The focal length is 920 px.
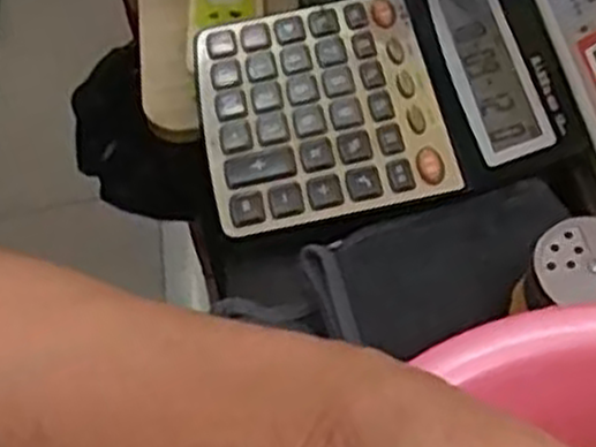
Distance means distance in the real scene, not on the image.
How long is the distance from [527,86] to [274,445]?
293 mm

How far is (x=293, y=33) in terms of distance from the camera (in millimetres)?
554

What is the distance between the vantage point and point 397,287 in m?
0.468

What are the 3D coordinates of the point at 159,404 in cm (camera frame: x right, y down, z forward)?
(-4.2, 5.5, 28.8)

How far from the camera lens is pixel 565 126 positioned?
476mm

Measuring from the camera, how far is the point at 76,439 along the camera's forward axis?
299 mm

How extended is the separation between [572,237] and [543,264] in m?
0.018

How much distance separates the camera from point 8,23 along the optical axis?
1.846 meters

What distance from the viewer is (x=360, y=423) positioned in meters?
0.253

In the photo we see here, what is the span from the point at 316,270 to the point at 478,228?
8.5 cm

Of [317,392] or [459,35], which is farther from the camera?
[459,35]

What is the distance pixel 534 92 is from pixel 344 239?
0.131m

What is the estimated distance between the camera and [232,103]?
0.536 meters

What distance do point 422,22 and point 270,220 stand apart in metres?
0.157

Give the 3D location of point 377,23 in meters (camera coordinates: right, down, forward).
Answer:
(0.048, -0.122, 0.553)

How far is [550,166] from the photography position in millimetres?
471

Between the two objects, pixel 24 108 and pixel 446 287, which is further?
pixel 24 108

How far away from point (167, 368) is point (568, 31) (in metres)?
0.323

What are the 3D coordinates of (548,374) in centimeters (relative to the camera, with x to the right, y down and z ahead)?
(9.6, 5.8, 35.4)

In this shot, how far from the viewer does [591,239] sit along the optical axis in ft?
1.269

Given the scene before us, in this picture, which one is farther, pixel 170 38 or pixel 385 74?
pixel 170 38

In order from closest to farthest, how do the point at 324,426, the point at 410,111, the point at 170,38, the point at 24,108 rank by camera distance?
the point at 324,426 → the point at 410,111 → the point at 170,38 → the point at 24,108

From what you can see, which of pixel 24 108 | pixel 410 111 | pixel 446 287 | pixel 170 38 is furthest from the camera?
pixel 24 108
